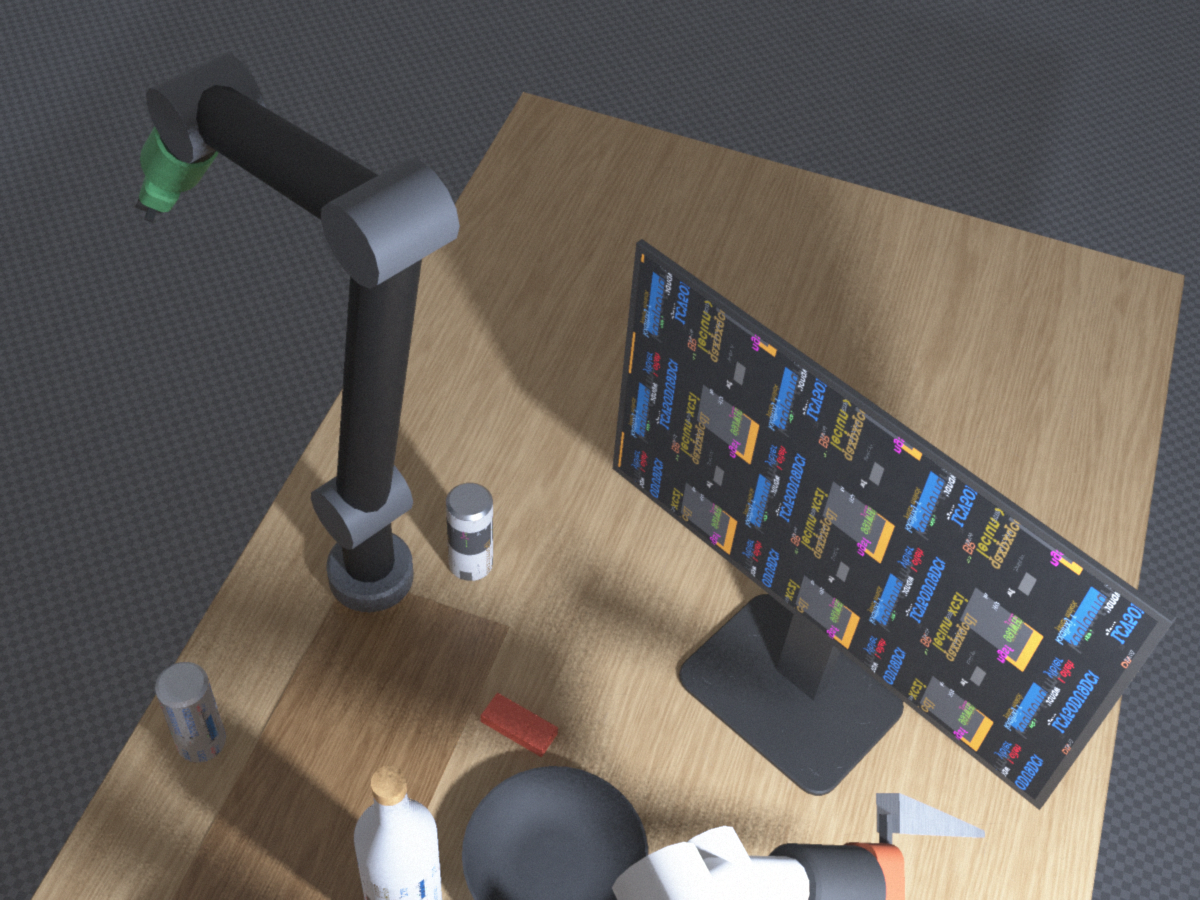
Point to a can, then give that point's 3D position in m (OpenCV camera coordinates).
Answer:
(191, 711), at (-0.417, 0.267, 1.509)

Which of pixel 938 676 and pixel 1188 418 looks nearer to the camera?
pixel 938 676

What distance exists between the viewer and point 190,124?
53.53 inches

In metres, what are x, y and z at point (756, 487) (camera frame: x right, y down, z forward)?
(0.158, 0.038, 1.493)

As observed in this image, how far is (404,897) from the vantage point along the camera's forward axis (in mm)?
1392

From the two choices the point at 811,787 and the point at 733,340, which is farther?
the point at 811,787

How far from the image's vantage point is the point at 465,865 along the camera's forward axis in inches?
59.24

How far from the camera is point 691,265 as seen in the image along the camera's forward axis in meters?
2.10

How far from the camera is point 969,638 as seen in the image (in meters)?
1.38

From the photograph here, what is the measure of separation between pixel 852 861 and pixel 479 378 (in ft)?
3.23

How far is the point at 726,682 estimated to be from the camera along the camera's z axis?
5.534 ft

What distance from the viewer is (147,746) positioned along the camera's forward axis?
5.281ft

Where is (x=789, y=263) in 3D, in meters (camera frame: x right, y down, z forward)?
(0.271, -0.266, 2.115)

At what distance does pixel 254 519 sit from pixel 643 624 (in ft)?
4.55

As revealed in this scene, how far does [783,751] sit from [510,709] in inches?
12.04

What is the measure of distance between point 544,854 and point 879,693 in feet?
1.40

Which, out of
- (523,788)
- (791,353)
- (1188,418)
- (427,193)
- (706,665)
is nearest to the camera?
(427,193)

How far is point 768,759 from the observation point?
163.6 cm
